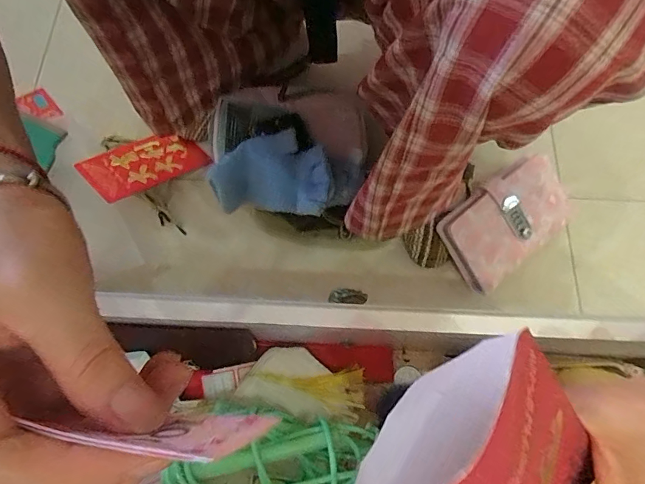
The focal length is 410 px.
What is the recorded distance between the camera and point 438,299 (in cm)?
55.3

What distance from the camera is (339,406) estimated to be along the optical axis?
12.39 inches

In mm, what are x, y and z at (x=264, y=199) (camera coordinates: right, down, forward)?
(-69, -50, 482)

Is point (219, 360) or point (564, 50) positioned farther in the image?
point (219, 360)

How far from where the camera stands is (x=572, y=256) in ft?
1.903

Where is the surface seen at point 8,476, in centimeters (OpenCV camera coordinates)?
(-8.3, 6.2, 10.4)

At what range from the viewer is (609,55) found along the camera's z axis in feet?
0.604

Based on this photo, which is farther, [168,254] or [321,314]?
[168,254]

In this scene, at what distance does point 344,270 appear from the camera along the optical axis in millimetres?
545

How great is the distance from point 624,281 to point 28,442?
673 millimetres

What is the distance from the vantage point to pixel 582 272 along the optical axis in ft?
1.891

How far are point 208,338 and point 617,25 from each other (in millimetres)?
309

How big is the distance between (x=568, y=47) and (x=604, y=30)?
13mm

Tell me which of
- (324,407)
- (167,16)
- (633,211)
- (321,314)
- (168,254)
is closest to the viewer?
(321,314)

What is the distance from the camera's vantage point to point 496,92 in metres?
0.204

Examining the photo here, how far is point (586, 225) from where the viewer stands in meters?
0.598

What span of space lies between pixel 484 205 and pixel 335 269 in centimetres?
20.2

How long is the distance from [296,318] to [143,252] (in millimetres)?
360

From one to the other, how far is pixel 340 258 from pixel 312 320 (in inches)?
11.68

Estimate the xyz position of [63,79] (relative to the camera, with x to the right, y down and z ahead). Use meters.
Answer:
(-0.345, -0.216, 0.529)

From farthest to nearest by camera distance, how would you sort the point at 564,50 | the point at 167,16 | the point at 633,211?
the point at 633,211 > the point at 167,16 > the point at 564,50

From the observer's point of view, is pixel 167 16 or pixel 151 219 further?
pixel 151 219

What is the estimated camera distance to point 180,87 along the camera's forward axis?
45.8cm
